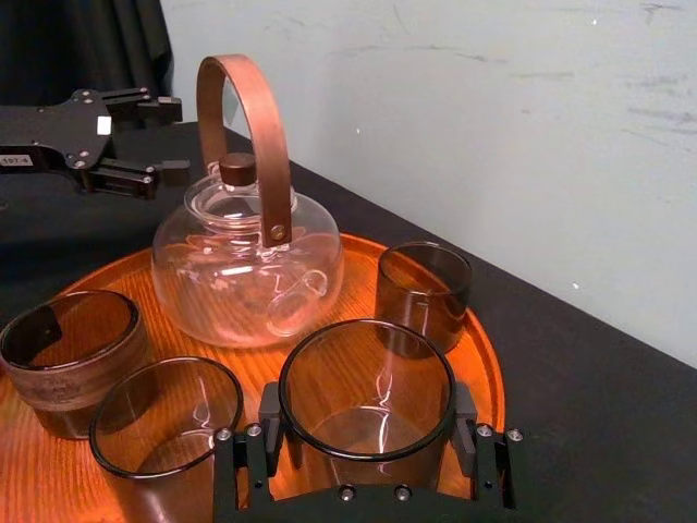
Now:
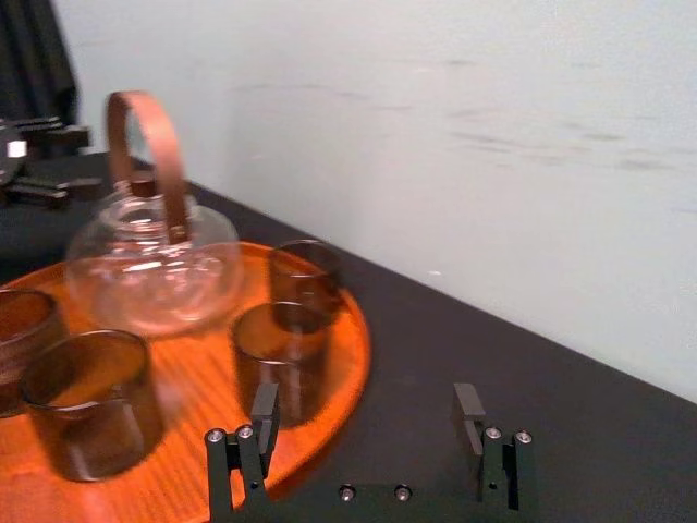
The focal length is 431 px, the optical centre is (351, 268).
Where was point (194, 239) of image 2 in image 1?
[292, 239]
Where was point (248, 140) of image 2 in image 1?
[348, 111]
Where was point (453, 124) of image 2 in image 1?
[632, 98]
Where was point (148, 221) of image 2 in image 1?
[241, 216]
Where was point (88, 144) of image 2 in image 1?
[182, 118]
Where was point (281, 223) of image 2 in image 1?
[380, 209]
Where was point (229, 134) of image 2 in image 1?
[326, 105]
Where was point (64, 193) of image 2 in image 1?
[152, 178]
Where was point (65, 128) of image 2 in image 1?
[157, 99]
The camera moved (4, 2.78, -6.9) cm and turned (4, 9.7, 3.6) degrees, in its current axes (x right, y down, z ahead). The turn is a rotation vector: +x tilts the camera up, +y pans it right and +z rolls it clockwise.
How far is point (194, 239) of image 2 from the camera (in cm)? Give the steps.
Same point in image 1: (292, 239)
Lens distortion: small
Without the rotation = (292, 239) rotated by (-4, -9.7, -3.6) degrees = (215, 275)
Shift in y = 275 - 239 = 36 px
Pixels from centre = 275 - 268 = 7 px
Depth = (focal length * move down - pixels from centre * move ahead) / shift = (431 * 2.78 - 7 * (-6.9)) / 36 = (1198.18 - (-48.3)) / 36 = 1246.48 / 36 = 34.6 cm
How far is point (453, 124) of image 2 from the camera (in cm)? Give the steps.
Same point in image 1: (632, 98)
Lens distortion: small
Without the rotation = (632, 98) rotated by (-4, -9.7, -3.6) degrees = (524, 131)
Shift in x = 524 - 453 = 71 px
Pixels from centre = 524 - 351 = 173 px
Depth = (focal length * move right - pixels from centre * move ahead) / shift = (431 * 4 - 173 * (-6.9)) / 71 = (1724 - (-1193.7)) / 71 = 2917.7 / 71 = 41.1 cm
